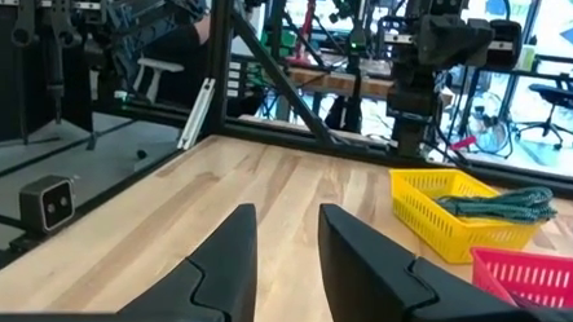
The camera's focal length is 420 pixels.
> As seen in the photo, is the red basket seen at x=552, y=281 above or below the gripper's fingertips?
Below
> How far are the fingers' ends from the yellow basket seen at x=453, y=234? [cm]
About 39.0 centimetres
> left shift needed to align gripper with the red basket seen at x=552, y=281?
No
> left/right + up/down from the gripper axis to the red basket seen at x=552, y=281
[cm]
25.7 centimetres right, 18.3 centimetres down
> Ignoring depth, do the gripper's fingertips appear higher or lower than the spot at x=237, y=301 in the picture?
Higher
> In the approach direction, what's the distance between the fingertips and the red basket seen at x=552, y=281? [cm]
About 21.7 centimetres
